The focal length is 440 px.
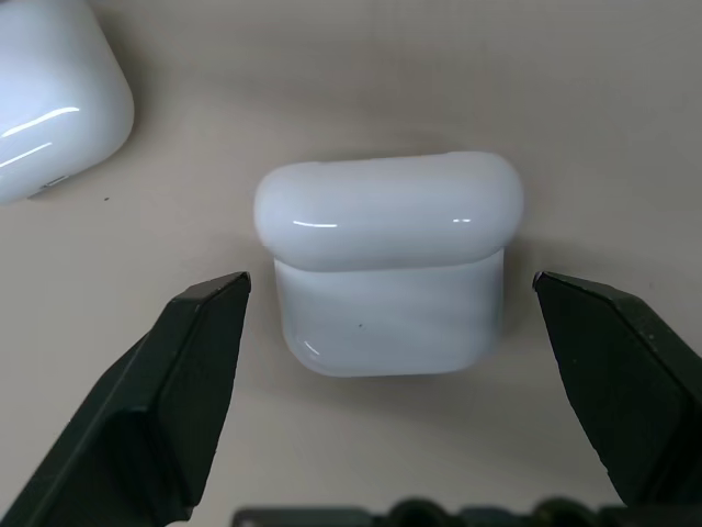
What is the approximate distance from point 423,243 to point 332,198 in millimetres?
18

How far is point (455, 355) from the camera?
9.2cm

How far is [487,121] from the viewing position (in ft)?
0.314

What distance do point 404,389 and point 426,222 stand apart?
1.80 inches

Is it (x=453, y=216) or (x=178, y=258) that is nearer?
(x=453, y=216)

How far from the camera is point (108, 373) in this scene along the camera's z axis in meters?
0.064

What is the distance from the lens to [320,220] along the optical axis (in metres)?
0.078

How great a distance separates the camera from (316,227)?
0.257 feet

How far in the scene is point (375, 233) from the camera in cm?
7.8

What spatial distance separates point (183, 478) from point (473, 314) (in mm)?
61

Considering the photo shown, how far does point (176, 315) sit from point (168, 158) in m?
0.047

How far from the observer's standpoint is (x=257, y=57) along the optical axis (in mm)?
97

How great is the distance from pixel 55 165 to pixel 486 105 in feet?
0.311

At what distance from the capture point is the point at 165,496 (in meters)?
0.066

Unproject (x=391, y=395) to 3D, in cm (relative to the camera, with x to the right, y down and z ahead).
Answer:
(1.0, 3.1, 10.3)

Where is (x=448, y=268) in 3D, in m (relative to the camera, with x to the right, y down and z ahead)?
(0.020, 0.001, 0.087)

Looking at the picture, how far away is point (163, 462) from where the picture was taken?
0.206 feet

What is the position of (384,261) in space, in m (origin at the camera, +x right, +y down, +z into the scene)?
(0.007, -0.001, 0.083)

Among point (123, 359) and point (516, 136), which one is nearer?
point (123, 359)

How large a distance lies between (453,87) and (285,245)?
2.04 inches

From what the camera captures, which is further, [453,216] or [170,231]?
[170,231]
